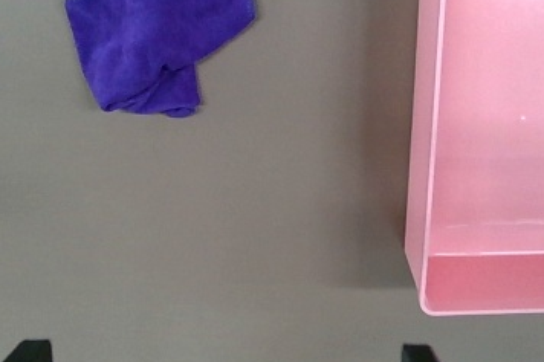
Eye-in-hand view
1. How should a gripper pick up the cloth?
Pinch a raised fold of the fabric and lift it gently.
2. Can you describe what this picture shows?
A purple cloth and an open pink plastic container lie on a plain grey surface, with two dark gripper tips showing at the bottom edge.
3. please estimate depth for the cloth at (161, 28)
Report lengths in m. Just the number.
0.547
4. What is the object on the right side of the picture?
It is an open pink plastic container.
